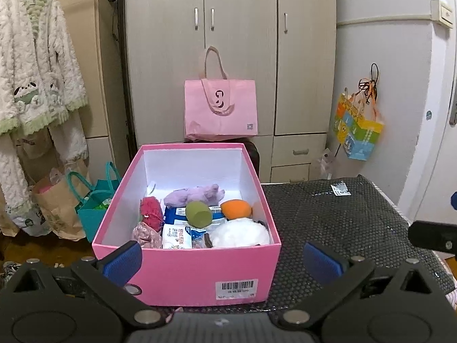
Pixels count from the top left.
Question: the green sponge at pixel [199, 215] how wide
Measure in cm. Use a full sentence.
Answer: The estimated width of the green sponge at pixel [199, 215] is 4.3 centimetres.

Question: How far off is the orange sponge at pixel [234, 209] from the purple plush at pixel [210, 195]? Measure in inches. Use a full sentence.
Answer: A straight line from the purple plush at pixel [210, 195] to the orange sponge at pixel [234, 209] would be 2.0 inches long.

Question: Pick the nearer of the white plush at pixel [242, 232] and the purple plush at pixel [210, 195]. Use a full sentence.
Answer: Checking the white plush at pixel [242, 232] against the purple plush at pixel [210, 195], the one with less depth is the white plush.

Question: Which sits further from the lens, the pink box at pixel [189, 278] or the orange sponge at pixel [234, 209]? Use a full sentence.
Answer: Of the orange sponge at pixel [234, 209] and the pink box at pixel [189, 278], the one with the larger depth is the orange sponge.

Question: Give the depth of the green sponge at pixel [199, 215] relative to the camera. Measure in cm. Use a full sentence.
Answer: The range from the camera to the green sponge at pixel [199, 215] is 40.6 centimetres.

